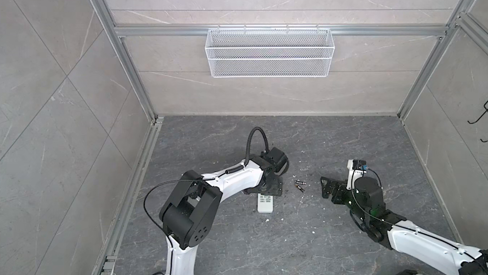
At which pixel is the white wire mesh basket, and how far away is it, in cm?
(247, 57), 89.6 cm
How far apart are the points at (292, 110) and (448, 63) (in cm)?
63.4
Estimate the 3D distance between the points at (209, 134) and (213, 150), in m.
0.094
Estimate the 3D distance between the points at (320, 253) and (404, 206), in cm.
36.7
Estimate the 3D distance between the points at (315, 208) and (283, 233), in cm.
15.3
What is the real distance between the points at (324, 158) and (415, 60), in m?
0.532
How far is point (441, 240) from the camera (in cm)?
52.3
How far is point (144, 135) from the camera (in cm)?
122.3
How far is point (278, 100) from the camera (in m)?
1.207
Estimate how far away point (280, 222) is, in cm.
90.8
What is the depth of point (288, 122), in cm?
121.0
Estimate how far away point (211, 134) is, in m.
1.162
